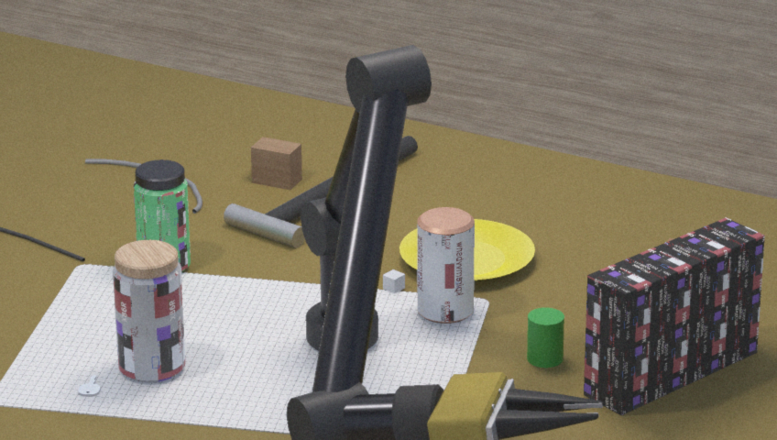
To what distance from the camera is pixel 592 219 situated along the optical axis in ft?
10.627

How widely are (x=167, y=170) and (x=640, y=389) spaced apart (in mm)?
643

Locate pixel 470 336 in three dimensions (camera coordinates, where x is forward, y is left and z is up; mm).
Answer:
(2964, -94, -134)

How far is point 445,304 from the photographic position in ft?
9.766

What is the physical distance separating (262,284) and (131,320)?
282mm

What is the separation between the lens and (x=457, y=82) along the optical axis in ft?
19.227

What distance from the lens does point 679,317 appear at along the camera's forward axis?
2.813 m

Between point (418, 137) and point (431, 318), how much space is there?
1.720 ft

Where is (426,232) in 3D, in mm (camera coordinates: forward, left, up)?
(2945, -43, -14)

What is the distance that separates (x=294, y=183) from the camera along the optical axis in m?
3.329

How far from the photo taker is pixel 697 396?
2.843m

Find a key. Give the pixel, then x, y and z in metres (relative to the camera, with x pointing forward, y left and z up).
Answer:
(89, 389), at (2.854, 0.331, -0.187)

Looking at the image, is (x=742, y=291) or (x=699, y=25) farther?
(x=699, y=25)

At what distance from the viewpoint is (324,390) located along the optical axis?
2.529 metres

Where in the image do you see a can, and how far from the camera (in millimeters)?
[445, 265], 2954 millimeters

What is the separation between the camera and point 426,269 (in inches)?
116.80

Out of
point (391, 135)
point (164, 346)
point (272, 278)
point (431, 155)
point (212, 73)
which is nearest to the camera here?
point (391, 135)

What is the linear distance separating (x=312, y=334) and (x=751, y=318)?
495 mm

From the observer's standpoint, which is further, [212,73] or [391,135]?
[212,73]
